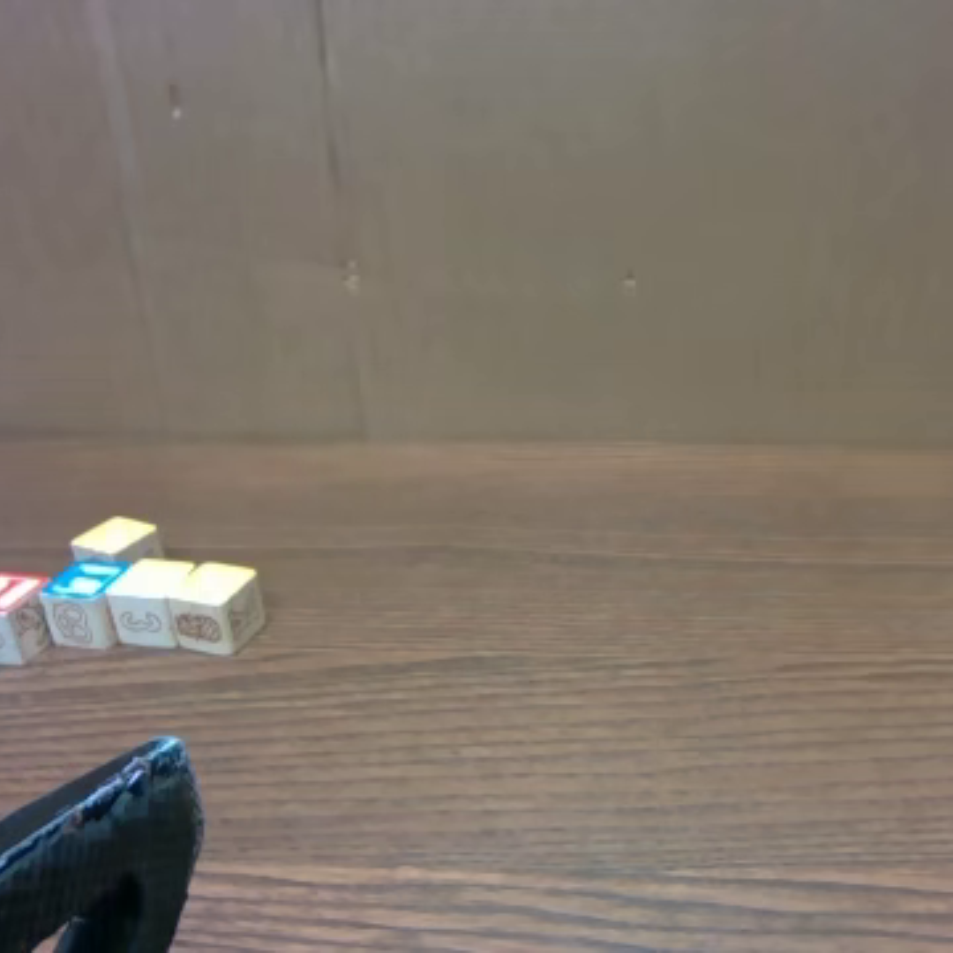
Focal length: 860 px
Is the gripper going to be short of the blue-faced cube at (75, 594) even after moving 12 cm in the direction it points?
Yes.
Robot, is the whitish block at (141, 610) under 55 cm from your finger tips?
Yes.
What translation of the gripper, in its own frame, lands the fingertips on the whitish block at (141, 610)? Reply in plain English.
The hand-frame displacement from the fingertips to the whitish block at (141, 610) is 22.0 cm to the left, 15.4 cm down and 26.5 cm forward.
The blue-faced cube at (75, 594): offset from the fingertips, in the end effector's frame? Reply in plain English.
Go 25.0 cm to the left, 14.6 cm down and 26.5 cm forward.
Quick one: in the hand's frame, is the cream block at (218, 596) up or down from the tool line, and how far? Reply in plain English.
The up/down offset of the cream block at (218, 596) from the tool axis, in the tool frame, is 14.6 cm down.
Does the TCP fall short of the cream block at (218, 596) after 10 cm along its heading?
Yes.
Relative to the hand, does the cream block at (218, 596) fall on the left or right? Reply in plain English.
Left!
